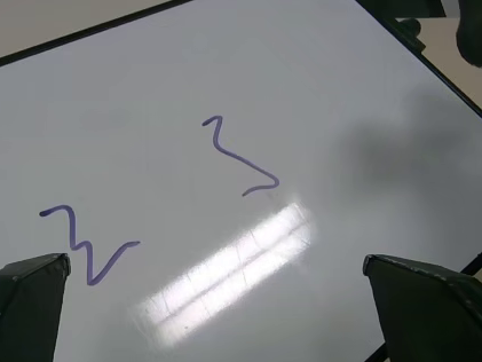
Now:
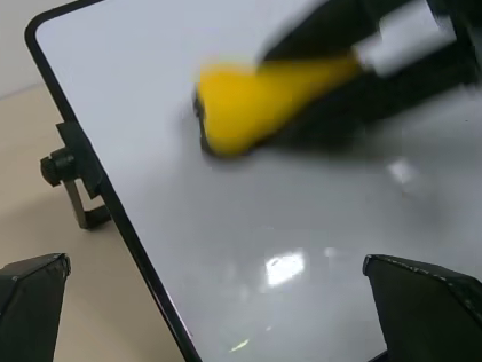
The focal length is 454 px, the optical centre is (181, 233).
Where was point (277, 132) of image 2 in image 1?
moved
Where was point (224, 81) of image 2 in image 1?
moved
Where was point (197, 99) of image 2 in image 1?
moved
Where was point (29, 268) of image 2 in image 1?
on the gripper
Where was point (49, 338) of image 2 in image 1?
on the gripper
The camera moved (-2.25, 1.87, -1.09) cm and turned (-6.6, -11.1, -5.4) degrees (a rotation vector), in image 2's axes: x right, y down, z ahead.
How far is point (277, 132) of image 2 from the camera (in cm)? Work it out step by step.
Same point in image 1: it moved, so can't triangulate
Depth ≈ 17.4 cm
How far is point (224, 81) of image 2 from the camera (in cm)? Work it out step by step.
Same point in image 1: it moved, so can't triangulate
Depth ≈ 17.3 cm
